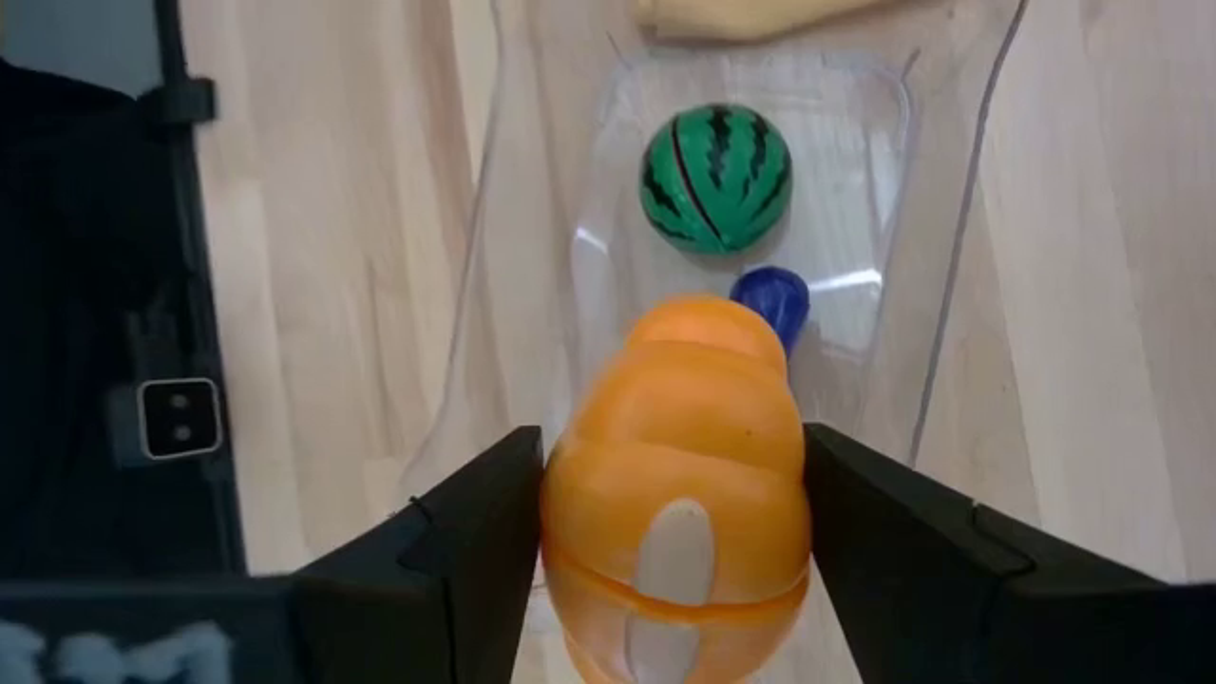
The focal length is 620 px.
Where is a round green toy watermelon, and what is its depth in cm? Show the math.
Location: (715, 164)
Opposite edges: (641, 179), (791, 179)
Size in the image = 791 − 641 = 150 px
True size ≈ 5.8 cm
Depth = focal length × true size ÷ size in the image = 620 × 5.8 ÷ 150 = 24.0 cm
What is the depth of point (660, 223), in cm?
24.5
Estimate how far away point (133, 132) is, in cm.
37.9
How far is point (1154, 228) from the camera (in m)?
0.242
